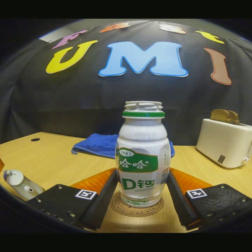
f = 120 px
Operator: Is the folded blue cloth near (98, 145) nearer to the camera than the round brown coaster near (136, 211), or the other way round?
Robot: the round brown coaster
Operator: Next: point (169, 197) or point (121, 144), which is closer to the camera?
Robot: point (121, 144)
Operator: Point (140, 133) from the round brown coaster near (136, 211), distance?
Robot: 13.3 cm
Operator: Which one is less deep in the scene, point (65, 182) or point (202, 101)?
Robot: point (65, 182)
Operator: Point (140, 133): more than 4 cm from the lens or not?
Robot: yes
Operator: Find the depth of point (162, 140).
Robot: 10.1 cm
